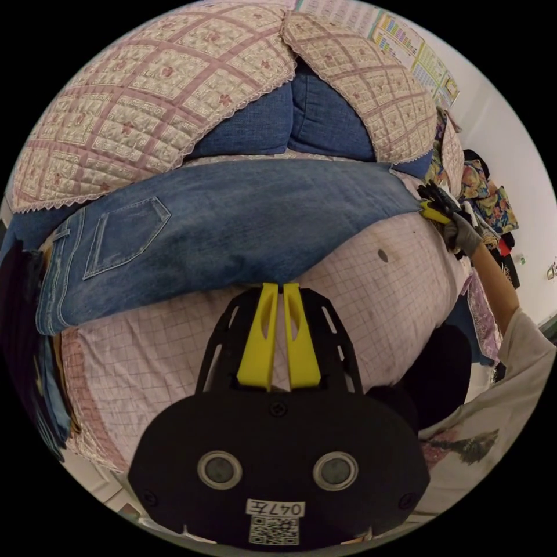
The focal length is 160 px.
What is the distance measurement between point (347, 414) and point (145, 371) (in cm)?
28.7

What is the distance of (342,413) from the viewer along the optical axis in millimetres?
44

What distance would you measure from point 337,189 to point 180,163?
48.6 centimetres

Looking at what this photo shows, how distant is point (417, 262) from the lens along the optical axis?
42.4 centimetres

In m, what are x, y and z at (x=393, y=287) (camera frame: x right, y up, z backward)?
(0.288, -0.012, -0.359)

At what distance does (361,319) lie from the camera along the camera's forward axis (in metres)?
0.305

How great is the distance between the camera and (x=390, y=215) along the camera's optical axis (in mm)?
484

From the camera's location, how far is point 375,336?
11.79 inches

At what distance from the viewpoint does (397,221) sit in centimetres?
48.1

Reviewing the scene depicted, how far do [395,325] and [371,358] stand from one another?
108mm

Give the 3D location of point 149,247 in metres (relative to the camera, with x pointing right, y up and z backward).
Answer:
(-0.250, 0.068, -0.250)

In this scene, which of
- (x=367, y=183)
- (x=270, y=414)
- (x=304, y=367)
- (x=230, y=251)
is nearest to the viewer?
(x=270, y=414)

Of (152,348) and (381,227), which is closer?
(152,348)

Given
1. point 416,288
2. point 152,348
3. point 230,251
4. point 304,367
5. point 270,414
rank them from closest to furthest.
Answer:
point 270,414
point 304,367
point 152,348
point 230,251
point 416,288

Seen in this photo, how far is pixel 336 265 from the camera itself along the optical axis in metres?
0.329

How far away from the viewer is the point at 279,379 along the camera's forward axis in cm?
22.0

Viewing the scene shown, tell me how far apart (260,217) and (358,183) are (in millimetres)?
463

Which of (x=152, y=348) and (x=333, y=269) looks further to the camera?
(x=333, y=269)

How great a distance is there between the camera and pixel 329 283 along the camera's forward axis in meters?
0.309

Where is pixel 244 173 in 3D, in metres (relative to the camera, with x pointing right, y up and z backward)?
(-0.099, 0.300, -0.386)

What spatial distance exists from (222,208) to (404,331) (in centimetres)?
50.4

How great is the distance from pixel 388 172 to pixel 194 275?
1.055 metres

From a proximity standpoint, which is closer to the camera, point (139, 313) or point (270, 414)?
point (270, 414)
